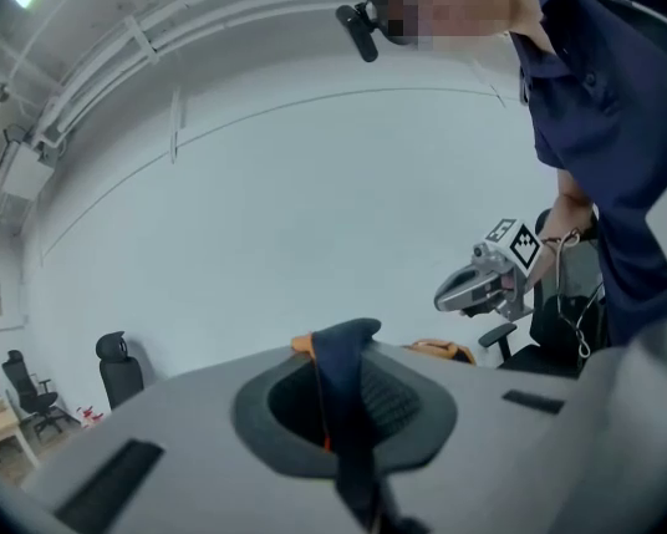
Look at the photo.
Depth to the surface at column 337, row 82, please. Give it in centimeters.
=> 82.1 centimeters.
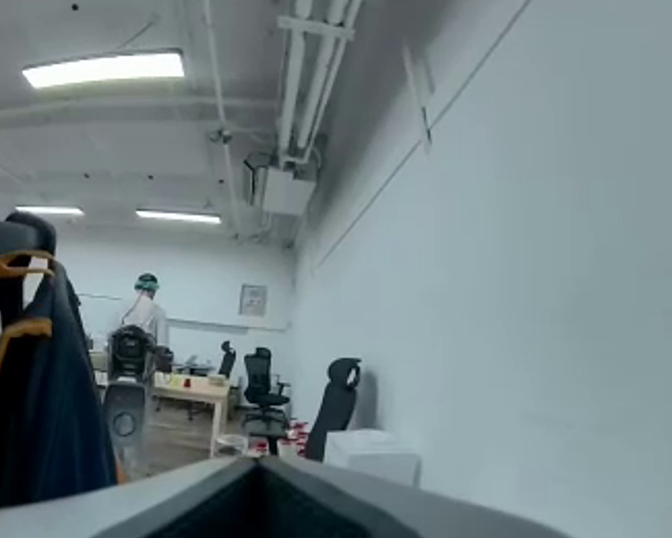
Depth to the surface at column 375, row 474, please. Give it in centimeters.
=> 98.3 centimeters.
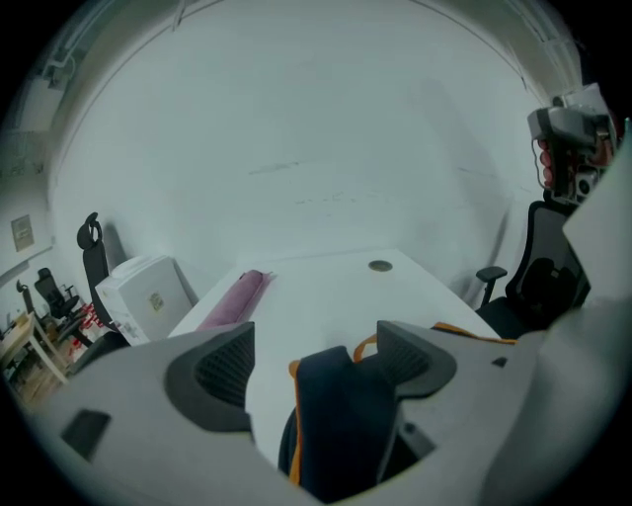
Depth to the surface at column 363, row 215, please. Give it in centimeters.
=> 48.3 centimeters.
